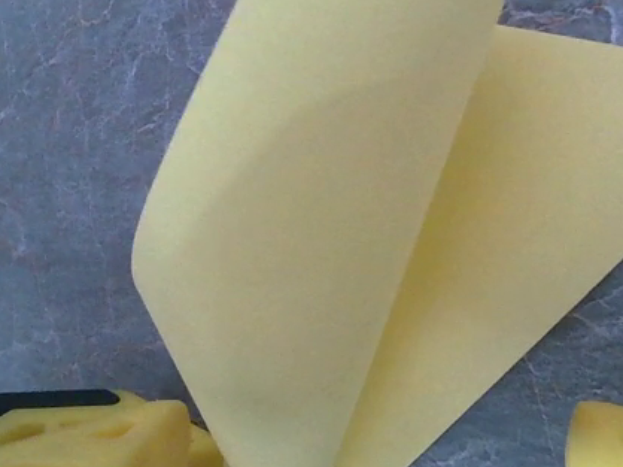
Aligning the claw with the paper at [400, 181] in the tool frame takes 0.3 cm right and 3.6 cm up.
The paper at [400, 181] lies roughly 4.0 cm from the fingertips.
